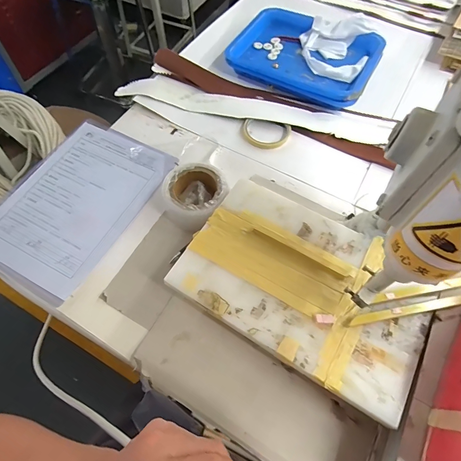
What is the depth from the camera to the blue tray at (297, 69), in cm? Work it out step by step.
Edge pixels: (239, 32), (370, 77)
Real size across the view ≈ 29.2 cm
Size in the image = √((370 - 239)² + (77 - 32)²) = 139 px
Focal length ≈ 320 px
Depth = focal length × real size / size in the image = 320 × 29.2 / 139 = 67.2 cm
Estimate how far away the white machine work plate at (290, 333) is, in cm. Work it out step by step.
Edge pixels: (187, 246), (410, 387)
Real size across the view ≈ 33.7 cm
Size in the image = √((410 - 187)² + (387 - 246)²) = 264 px
Depth = focal length × real size / size in the image = 320 × 33.7 / 264 = 40.8 cm
